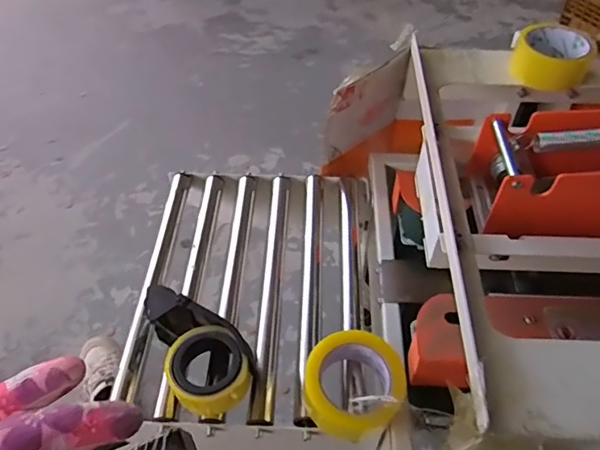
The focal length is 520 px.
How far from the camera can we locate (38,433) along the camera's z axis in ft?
0.642

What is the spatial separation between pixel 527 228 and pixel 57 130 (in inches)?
71.14

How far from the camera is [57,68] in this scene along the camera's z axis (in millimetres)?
2210

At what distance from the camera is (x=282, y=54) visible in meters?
2.215

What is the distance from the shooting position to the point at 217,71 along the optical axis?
83.87 inches

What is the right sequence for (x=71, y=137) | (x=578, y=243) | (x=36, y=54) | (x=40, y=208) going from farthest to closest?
(x=36, y=54) > (x=71, y=137) > (x=40, y=208) > (x=578, y=243)

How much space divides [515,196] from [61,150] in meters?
1.717

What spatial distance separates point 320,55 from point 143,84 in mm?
819

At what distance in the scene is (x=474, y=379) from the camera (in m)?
0.396

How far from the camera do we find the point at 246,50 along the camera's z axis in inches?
89.01

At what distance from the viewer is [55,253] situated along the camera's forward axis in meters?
1.539

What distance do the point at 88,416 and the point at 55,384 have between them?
26 mm

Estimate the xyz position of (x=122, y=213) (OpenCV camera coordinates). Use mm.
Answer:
(-570, -36, 1659)

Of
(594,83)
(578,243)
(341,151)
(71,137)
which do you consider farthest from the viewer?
(71,137)

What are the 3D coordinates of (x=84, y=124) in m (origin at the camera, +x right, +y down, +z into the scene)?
(-0.801, -0.375, 1.926)

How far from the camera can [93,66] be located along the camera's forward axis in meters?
2.193

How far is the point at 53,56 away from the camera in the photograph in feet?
7.447

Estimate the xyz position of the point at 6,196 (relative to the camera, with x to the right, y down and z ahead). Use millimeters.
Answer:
(-946, -93, 1664)

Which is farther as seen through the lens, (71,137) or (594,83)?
(71,137)

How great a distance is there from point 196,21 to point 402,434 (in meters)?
2.250

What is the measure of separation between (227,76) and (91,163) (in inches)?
26.30

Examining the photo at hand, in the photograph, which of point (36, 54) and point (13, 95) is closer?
point (13, 95)

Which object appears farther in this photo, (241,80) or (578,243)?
(241,80)
